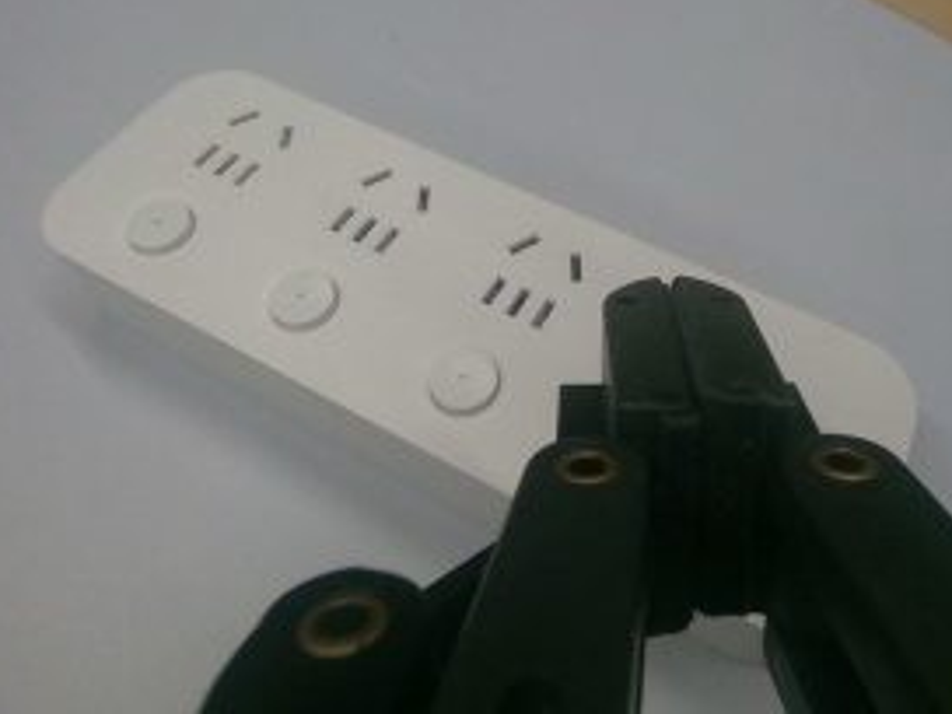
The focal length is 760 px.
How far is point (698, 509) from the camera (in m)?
0.077
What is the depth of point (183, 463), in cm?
17.9
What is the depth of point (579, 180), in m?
0.229
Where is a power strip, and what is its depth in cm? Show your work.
Position in the image: (355, 271)
Opposite edges: (411, 482), (534, 196)
Size in the image = √((534 − 411)² + (482 − 196)²) = 311 px
Physical size ≈ 7.2 cm
Depth = focal length × physical size / size in the image = 760 × 7.2 / 311 = 17.6 cm
